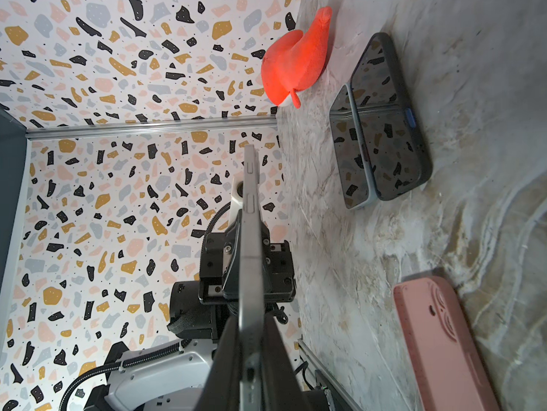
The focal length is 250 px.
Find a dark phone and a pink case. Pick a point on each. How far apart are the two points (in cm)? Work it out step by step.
Dark phone: at (397, 157), depth ≈ 22.8 cm
Pink case: at (451, 377), depth ≈ 19.2 cm
Difference across the image ≈ 16.5 cm
Depth difference = 22.8 − 19.2 = 3.6 cm
Straight-line distance = √(difference across the image² + depth difference²) = √(16.5² + 3.6²) = 16.9 cm
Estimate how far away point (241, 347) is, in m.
0.075
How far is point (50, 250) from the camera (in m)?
0.851
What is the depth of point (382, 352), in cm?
29.1
